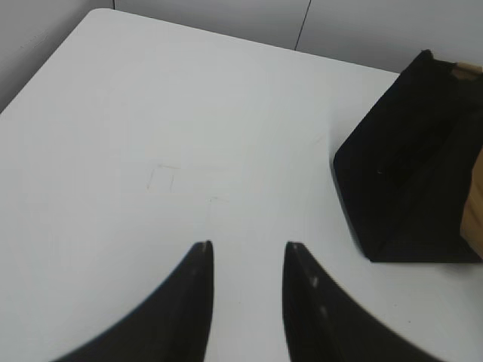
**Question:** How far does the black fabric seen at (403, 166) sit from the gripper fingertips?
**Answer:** My estimate: 31.0 cm.

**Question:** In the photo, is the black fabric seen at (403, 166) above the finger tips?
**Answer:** Yes.

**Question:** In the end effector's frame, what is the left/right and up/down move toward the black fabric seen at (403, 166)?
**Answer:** Shift 16.0 cm right and 5.7 cm down.

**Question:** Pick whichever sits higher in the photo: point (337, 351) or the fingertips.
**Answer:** In the photo, the fingertips appear higher than point (337, 351).

